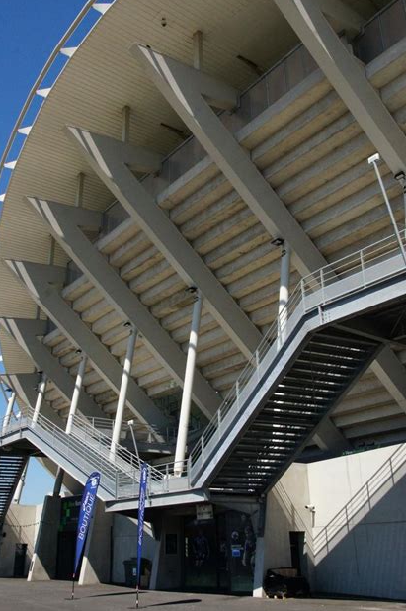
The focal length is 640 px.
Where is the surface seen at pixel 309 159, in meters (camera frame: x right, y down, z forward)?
(3.21, -4.39, 19.35)

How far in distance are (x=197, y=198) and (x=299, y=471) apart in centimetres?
1021

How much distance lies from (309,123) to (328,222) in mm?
3120

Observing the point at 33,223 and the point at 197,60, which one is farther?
the point at 33,223

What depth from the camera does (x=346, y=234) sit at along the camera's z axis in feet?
64.8

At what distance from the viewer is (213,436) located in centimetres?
1847

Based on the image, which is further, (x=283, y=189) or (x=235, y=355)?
(x=235, y=355)

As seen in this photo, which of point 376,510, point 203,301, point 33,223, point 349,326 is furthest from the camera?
point 33,223

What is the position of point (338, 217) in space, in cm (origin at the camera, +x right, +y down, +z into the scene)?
(414, -270, 1963)

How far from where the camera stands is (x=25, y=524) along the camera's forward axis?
115 ft

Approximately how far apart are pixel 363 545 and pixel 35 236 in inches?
779

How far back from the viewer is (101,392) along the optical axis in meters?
34.7

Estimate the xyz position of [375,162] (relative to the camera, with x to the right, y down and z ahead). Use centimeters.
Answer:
(376, -311, 1399)

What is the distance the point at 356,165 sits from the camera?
18.6 meters

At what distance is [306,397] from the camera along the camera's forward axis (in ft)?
58.0

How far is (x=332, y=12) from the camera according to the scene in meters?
17.0

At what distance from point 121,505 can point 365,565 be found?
27.0ft

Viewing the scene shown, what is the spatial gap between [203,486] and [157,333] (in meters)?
9.75

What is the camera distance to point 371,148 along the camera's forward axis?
18.0m

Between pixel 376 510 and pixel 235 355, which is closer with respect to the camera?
pixel 376 510

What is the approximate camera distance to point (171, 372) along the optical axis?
2673 centimetres

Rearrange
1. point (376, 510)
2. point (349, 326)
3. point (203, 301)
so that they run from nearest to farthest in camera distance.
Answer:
point (349, 326) < point (376, 510) < point (203, 301)

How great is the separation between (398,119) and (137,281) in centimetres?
1358
